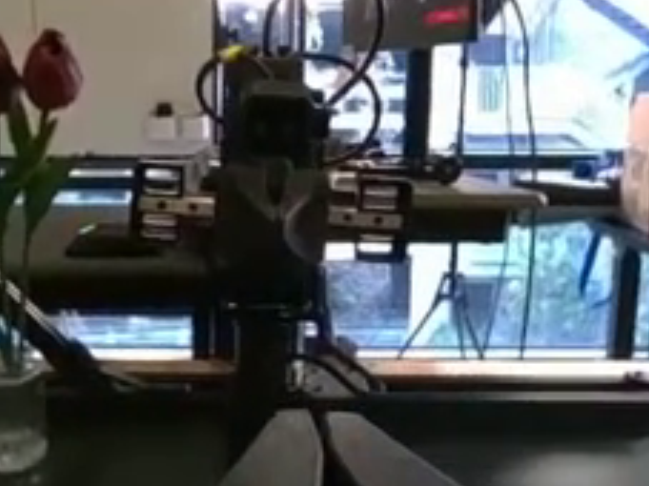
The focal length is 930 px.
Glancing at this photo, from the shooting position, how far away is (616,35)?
396.7cm

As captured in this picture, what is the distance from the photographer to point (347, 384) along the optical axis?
79.1cm

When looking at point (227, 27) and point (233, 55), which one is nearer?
point (233, 55)

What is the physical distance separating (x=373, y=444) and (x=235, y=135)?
560mm

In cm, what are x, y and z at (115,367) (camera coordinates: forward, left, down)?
(84.8, 19.5, 11.6)

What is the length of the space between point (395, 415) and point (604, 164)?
2531mm

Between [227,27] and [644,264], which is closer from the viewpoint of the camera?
[644,264]

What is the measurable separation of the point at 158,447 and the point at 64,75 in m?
0.32

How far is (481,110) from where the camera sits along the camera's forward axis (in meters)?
3.83

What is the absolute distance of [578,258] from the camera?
3.49 metres

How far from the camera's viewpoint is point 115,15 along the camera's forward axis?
3329 mm

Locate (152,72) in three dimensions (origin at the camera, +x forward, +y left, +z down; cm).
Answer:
(337.8, 62.9, -61.6)

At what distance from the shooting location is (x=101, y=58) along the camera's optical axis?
3335mm

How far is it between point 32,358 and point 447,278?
2.83 m

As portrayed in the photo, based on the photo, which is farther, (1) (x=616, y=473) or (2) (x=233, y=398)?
(2) (x=233, y=398)

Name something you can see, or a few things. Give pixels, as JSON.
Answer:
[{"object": "clear vase", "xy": [10, 413]}]

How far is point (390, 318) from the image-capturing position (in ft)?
11.26

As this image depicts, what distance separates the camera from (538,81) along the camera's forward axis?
396.3cm
